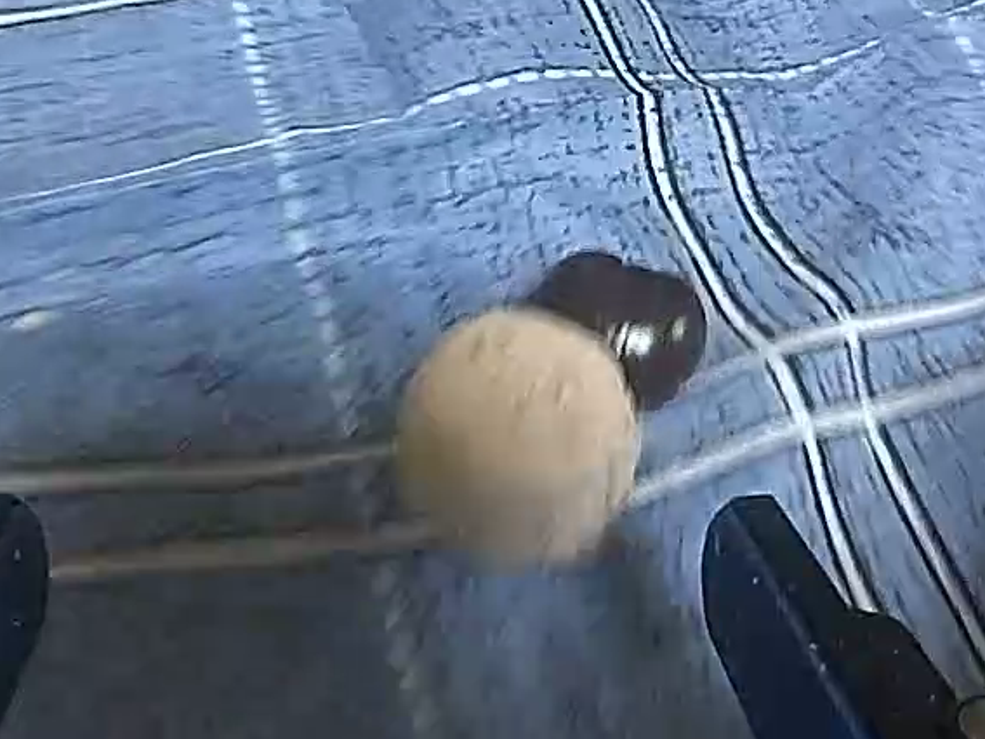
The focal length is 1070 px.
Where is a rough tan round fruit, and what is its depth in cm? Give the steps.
Position in the image: (516, 432)
Endpoints: (462, 549), (574, 326)
Span in pixels = √((574 − 462)² + (549 − 326)²) = 250 px
Actual span ≈ 3.4 cm
Depth = focal length × actual span ÷ span in pixels = 1070 × 3.4 ÷ 250 = 14.6 cm
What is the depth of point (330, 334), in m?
0.18
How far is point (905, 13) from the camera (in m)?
0.23
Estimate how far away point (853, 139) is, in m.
0.20
